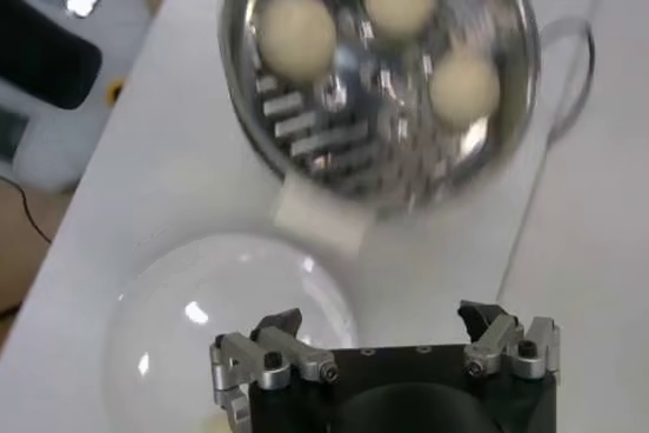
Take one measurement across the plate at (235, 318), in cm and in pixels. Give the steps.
Actual size ≈ 30.1 cm
Opposite edges: (107, 403), (315, 263)
Size in the image = √((315 − 107)² + (403 − 263)²) = 251 px
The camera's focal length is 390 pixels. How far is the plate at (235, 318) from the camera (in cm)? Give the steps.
Distance from the camera = focal length × actual size / size in the image = 390 × 30.1 / 251 = 46.8 cm
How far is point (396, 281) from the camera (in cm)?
57.2
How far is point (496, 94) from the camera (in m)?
0.40
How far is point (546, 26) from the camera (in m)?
0.62
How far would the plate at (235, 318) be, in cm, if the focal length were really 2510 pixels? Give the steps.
Distance from the camera = focal length × actual size / size in the image = 2510 × 30.1 / 251 = 301.0 cm
